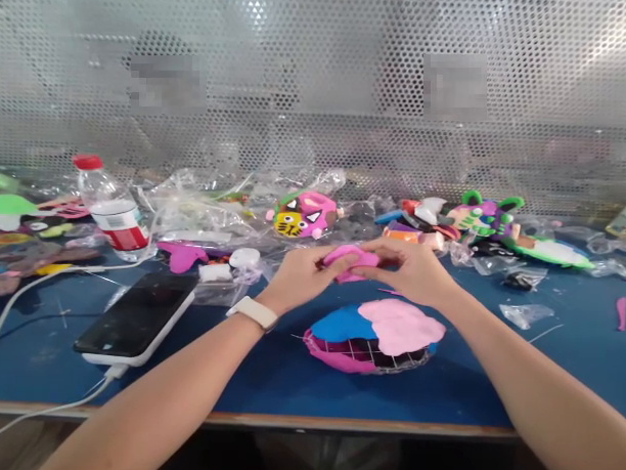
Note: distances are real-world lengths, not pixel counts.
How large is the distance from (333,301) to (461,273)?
254mm

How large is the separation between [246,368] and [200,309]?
0.508ft

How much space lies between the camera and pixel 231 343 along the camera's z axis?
1.126ft

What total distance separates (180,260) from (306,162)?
0.563 metres

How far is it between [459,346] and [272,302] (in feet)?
0.770

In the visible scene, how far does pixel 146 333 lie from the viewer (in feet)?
1.230

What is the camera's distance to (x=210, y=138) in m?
1.185

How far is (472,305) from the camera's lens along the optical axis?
35.3 cm

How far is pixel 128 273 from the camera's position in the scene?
1.775 feet

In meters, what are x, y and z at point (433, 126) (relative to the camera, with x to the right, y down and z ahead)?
(0.407, -0.475, 1.129)

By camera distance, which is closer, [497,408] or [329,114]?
[497,408]

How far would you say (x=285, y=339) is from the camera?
0.395m

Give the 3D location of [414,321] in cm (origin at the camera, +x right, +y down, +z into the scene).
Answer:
(12.1, 13.7, 36.7)

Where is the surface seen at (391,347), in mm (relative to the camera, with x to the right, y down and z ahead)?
(88, 168, 341)

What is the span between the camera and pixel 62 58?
3.292 feet

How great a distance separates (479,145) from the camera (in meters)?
1.055

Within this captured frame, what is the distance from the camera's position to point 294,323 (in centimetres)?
42.9

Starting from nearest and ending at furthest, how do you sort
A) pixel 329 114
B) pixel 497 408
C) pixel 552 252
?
pixel 497 408
pixel 552 252
pixel 329 114

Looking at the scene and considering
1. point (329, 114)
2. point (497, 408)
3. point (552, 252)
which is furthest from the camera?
point (329, 114)

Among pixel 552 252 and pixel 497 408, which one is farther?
pixel 552 252

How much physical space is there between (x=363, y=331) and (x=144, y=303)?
0.295m

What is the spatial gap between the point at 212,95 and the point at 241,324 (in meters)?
1.301
